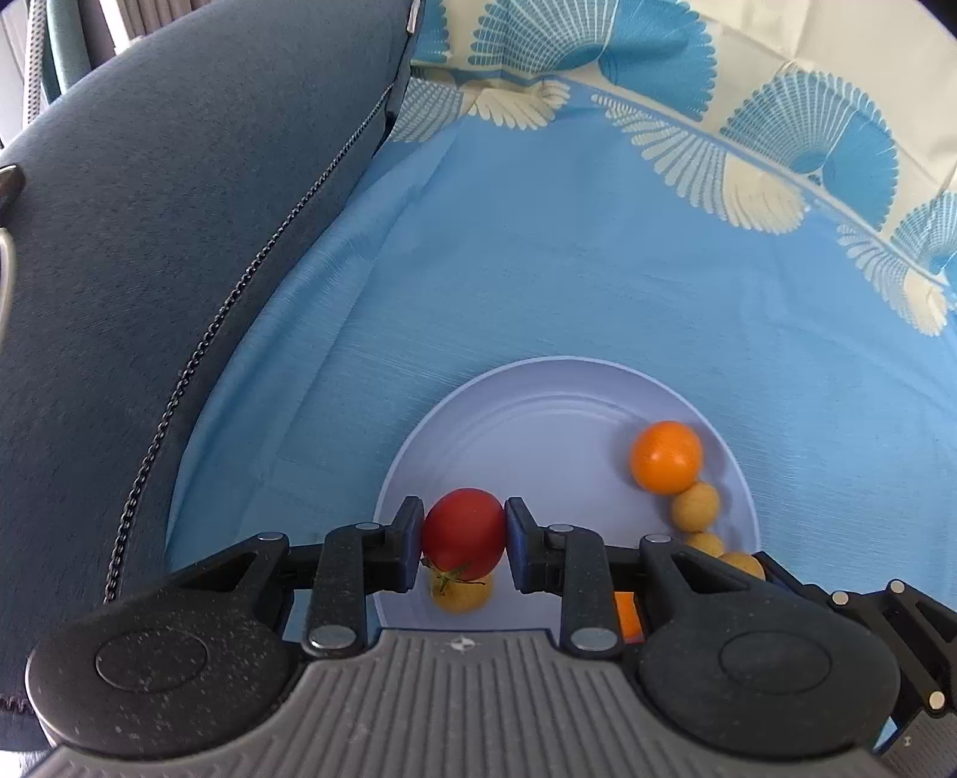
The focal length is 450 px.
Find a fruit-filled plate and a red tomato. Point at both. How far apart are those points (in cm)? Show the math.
Fruit-filled plate: at (563, 433), depth ≈ 22.5 cm
Red tomato: at (463, 530), depth ≈ 12.8 cm
Difference in the image plane ≈ 5.5 cm
Depth difference = 22.5 - 12.8 = 9.7 cm
Total distance = √(difference in the image plane² + depth difference²) = √(5.5² + 9.7²) = 11.2 cm
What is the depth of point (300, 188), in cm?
25.5
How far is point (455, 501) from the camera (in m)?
0.134
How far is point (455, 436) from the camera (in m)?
0.214
